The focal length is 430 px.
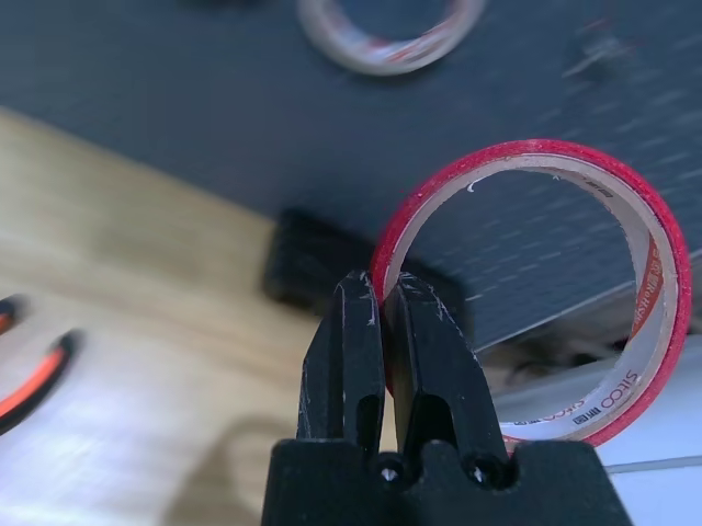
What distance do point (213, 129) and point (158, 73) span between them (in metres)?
0.049

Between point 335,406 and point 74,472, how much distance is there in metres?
0.244

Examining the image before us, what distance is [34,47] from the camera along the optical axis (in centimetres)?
26.8

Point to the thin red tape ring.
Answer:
(658, 273)

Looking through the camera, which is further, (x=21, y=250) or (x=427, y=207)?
(x=21, y=250)

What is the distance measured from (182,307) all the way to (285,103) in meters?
0.164

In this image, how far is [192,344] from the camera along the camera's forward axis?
0.313 metres

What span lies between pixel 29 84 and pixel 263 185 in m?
0.168

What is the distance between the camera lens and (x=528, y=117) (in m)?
0.275

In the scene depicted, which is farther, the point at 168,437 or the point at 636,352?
the point at 168,437

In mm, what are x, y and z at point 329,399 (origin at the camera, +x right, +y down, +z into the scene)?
(-2, 26, 83)

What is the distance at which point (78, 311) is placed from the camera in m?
0.287

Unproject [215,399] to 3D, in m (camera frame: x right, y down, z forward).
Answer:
(-0.089, 0.095, 0.304)

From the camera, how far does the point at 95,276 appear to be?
0.302 meters

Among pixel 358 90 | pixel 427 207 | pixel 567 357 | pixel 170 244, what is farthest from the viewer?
pixel 567 357

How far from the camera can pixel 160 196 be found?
13.79 inches

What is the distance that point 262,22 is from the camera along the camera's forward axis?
23.9 cm

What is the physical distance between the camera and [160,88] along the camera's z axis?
283 mm
